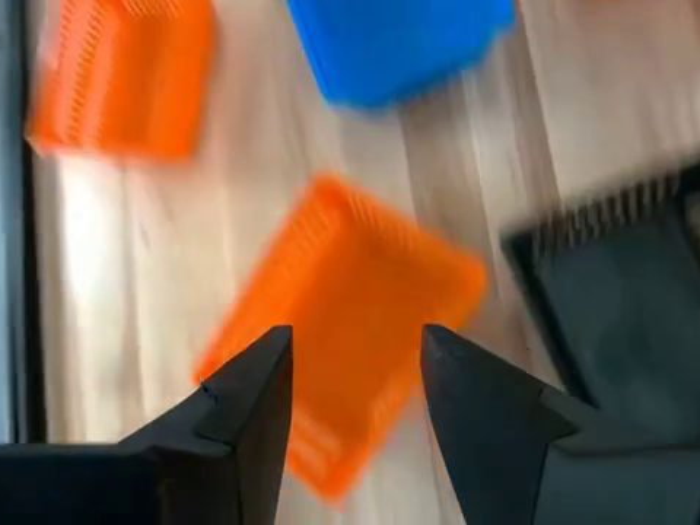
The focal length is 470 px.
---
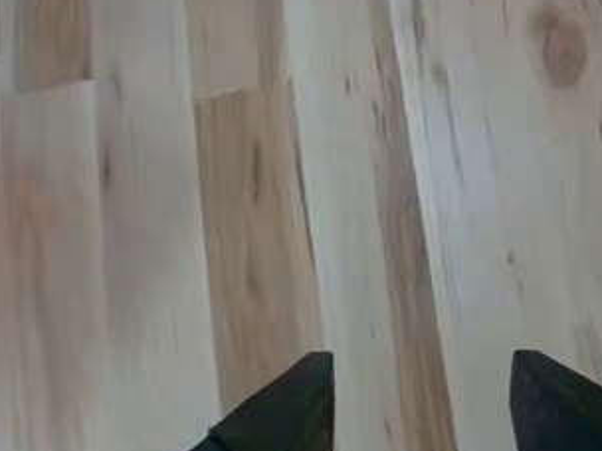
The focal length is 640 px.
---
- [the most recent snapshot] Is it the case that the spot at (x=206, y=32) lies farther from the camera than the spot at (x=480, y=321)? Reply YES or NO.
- YES.
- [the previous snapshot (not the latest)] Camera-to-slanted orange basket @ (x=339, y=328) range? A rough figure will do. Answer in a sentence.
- The slanted orange basket @ (x=339, y=328) sits about 13in away.
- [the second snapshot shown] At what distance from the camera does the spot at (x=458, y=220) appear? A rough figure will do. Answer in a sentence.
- The camera is 10in from the spot at (x=458, y=220).
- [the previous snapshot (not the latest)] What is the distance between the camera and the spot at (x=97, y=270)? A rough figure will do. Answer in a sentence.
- It's about 15in away.
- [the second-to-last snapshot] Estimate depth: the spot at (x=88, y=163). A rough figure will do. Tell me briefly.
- Roughly 15in from the viewpoint.
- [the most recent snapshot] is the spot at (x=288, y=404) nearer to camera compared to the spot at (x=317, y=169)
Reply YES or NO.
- YES.
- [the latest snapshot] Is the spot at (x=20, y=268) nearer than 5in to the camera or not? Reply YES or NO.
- NO.
